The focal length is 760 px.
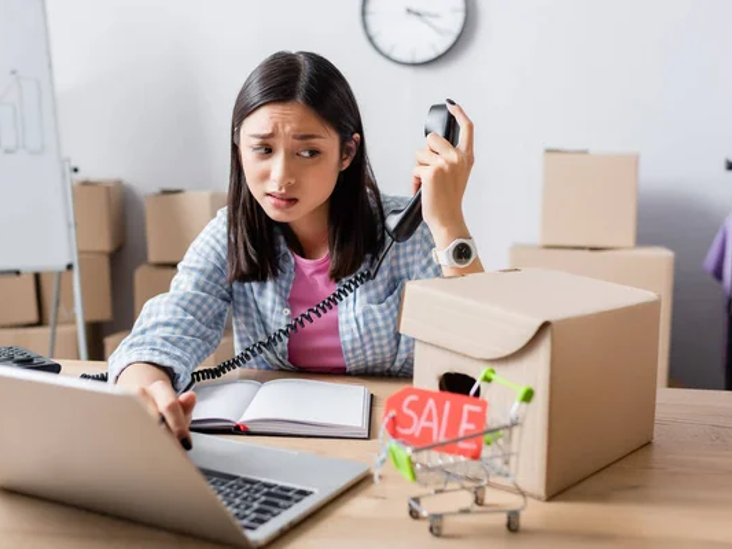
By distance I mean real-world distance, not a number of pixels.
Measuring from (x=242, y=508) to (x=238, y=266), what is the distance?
0.72 metres

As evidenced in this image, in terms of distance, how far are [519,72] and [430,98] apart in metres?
0.34

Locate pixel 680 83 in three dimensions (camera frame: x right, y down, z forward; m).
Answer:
(1.11, -0.68, 2.71)

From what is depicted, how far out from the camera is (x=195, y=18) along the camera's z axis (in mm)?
3006

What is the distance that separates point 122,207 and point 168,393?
2.44 metres

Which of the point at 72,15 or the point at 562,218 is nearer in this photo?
the point at 562,218

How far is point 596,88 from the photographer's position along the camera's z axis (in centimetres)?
277

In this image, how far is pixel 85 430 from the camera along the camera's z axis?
58cm

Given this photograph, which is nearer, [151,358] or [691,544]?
[691,544]

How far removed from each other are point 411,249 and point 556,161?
3.88 ft

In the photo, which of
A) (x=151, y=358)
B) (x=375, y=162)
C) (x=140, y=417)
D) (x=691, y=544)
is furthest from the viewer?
(x=375, y=162)

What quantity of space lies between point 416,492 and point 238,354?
2.14 ft

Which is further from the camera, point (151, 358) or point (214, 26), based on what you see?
point (214, 26)

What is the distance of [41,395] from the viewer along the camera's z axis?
57 centimetres

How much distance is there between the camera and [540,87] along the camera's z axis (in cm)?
280

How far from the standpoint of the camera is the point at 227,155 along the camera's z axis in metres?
3.03

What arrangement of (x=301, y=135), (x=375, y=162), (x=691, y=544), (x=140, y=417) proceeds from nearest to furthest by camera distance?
(x=140, y=417)
(x=691, y=544)
(x=301, y=135)
(x=375, y=162)

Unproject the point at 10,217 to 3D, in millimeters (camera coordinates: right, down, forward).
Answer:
(-1140, -183, 2420)

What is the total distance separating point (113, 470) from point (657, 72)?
2.59 metres

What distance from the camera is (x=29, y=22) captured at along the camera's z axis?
2420mm

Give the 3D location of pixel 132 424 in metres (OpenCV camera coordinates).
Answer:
(-0.17, 0.11, 0.54)

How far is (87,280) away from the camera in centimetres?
293

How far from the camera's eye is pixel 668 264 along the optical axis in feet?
7.77
